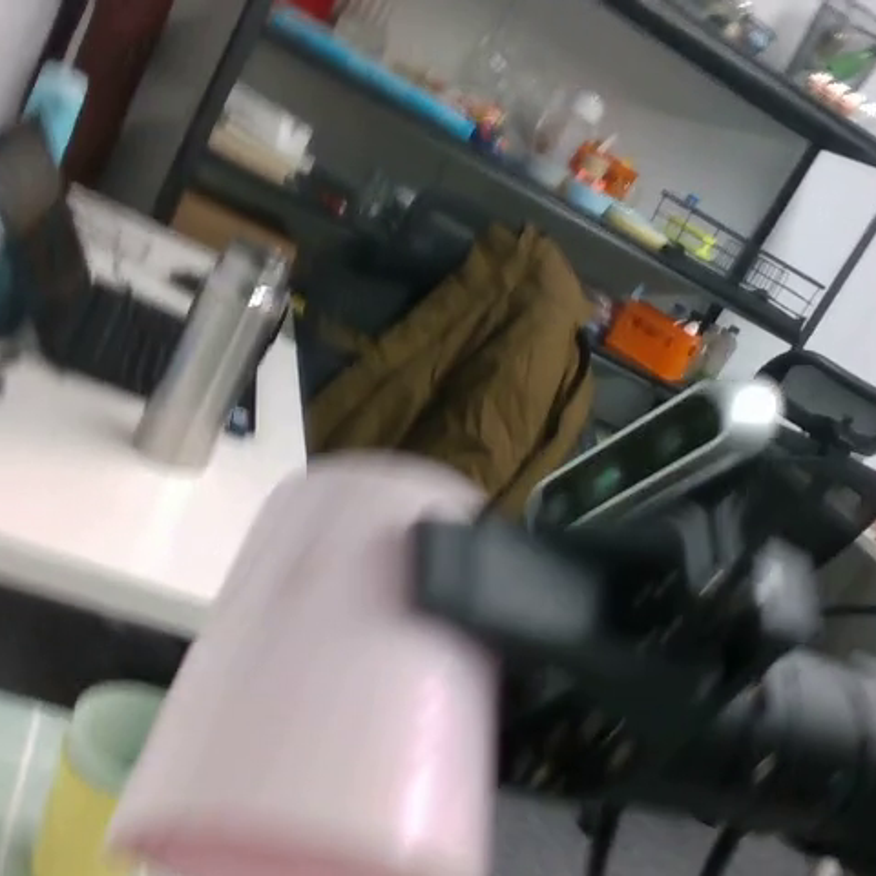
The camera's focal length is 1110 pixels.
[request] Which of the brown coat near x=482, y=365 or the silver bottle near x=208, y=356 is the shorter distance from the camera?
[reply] Looks like the silver bottle.
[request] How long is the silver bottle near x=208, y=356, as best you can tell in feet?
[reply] Somewhere around 0.8 feet.
